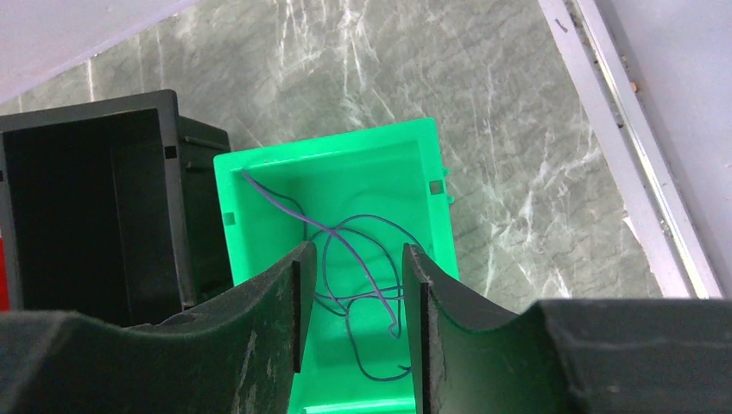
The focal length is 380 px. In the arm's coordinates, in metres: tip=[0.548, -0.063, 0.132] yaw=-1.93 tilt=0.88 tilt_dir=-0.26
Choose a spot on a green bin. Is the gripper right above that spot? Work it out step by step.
Green bin: at (260, 198)
Where the gripper would land: (386, 232)
Offset right in the image ~ -0.072 m
Offset up in the image ~ 0.023 m
Image right, in the arm's axes = (cos(yaw), sin(yaw)) = (cos(-1.93), sin(-1.93)) = (-0.352, -0.936)
Image up, in the arm's axes = (-sin(yaw), cos(yaw)) = (0.936, -0.352)
Move = offset right * image right + offset up * image up = -0.072 * (-0.352, -0.936) + 0.023 * (0.936, -0.352) = (0.047, 0.059) m
New position = tip + move = (0.548, -0.063) + (0.047, 0.059) = (0.595, -0.004) m
Length of the move = sqrt(0.047**2 + 0.059**2) = 0.075 m
Lined up (within 0.02 m)? 0.075 >= 0.02, so no
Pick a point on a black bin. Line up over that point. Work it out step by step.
Black bin: at (87, 216)
Where the gripper would land: (386, 232)
Offset right in the image ~ -0.211 m
Offset up in the image ~ 0.011 m
Image right, in the arm's axes = (cos(yaw), sin(yaw)) = (cos(-1.93), sin(-1.93)) = (-0.352, -0.936)
Image up, in the arm's axes = (-sin(yaw), cos(yaw)) = (0.936, -0.352)
Move = offset right * image right + offset up * image up = -0.211 * (-0.352, -0.936) + 0.011 * (0.936, -0.352) = (0.085, 0.194) m
New position = tip + move = (0.548, -0.063) + (0.085, 0.194) = (0.633, 0.131) m
Length of the move = sqrt(0.085**2 + 0.194**2) = 0.212 m
Lined up already (within 0.02 m)? 0.212 >= 0.02, so no
